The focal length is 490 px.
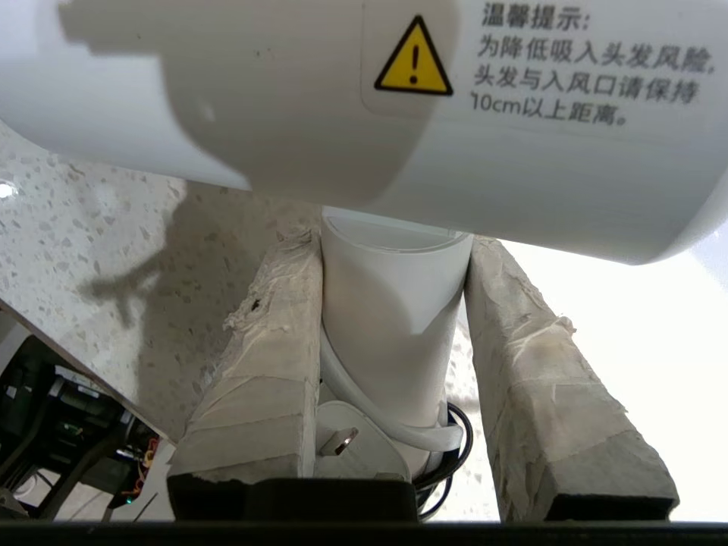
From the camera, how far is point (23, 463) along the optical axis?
33.01 inches

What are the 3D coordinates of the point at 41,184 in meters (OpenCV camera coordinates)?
(-0.136, -0.037, 0.201)

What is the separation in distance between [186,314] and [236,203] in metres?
0.058

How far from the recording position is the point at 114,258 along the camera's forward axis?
0.213 meters

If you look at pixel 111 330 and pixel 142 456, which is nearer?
pixel 111 330

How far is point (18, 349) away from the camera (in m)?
0.794

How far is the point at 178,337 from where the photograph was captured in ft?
0.737

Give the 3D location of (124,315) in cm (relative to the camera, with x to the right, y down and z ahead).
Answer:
(-11.0, 2.0, 22.1)

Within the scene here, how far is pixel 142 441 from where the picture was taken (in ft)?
3.032

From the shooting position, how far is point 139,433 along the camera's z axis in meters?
0.917

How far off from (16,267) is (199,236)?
0.085 metres

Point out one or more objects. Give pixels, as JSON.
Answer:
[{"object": "yellow warning label", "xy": [413, 67]}, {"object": "plug", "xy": [350, 447]}]

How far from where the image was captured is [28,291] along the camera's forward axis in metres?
0.216

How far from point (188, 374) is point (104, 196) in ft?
0.291

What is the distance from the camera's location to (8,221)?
0.675ft

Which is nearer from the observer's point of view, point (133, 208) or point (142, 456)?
point (133, 208)

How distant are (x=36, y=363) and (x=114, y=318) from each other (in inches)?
29.47
